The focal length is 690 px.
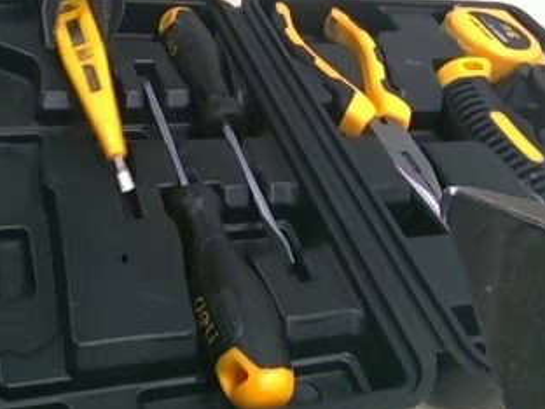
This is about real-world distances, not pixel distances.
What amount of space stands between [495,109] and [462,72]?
27 millimetres

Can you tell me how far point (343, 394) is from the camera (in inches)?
9.01

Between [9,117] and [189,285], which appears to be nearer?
[189,285]

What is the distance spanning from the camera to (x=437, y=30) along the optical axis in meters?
0.38

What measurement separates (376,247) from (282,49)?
0.11 m

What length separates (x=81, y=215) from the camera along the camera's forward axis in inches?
9.17

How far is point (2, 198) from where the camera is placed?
0.24 meters

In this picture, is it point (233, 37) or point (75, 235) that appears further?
point (233, 37)

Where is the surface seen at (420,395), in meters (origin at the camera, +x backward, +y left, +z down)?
(-0.215, -0.042, 0.055)

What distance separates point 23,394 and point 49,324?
2.4 cm

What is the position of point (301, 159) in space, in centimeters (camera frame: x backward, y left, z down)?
(-27.9, -1.1, -1.8)

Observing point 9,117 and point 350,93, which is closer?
point 9,117

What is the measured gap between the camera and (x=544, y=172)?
31.2cm

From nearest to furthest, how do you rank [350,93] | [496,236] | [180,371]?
1. [496,236]
2. [180,371]
3. [350,93]

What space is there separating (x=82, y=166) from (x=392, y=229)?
0.12 metres

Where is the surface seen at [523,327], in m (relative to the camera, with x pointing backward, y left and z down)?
(-0.087, -0.029, 0.014)

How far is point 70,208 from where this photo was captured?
233 mm

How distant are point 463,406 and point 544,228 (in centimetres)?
17.2

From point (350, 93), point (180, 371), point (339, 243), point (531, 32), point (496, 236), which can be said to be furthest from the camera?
point (531, 32)

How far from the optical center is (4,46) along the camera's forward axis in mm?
281

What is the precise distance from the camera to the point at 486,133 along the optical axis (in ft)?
1.06

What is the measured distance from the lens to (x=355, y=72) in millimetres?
340

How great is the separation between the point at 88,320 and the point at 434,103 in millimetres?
204
